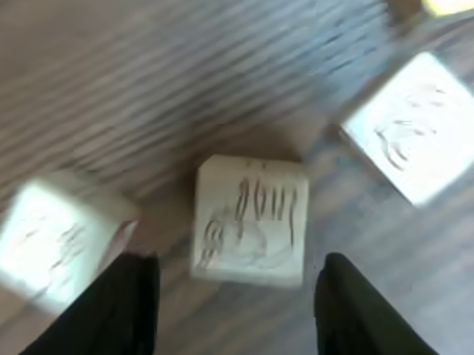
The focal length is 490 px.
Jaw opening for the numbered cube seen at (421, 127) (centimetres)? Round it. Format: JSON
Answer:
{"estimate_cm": 3}
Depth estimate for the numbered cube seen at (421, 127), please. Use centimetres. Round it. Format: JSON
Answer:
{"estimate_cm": 13}
